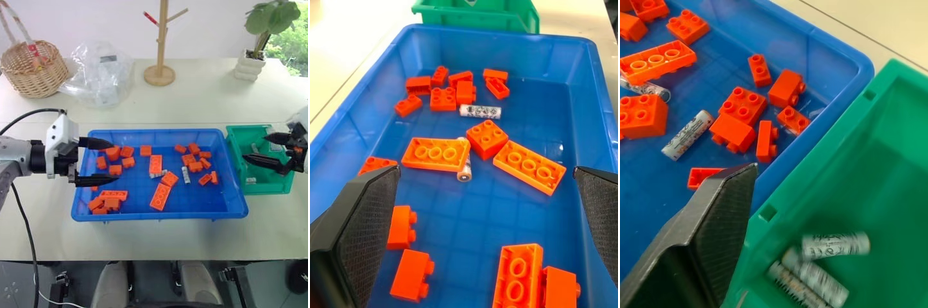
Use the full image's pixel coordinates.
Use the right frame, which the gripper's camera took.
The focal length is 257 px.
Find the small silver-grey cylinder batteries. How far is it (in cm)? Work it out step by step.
Location: (835, 244)
Edges: (801, 248), (870, 244)
Size in pixels = √((870 − 801)² + (248 − 244)²) = 69 px
True size ≈ 5.1 cm
Distance = focal length × true size / size in pixels = 257 × 5.1 / 69 = 19.0 cm
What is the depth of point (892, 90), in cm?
17.2
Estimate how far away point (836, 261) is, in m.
0.19
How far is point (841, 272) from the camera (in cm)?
18.5
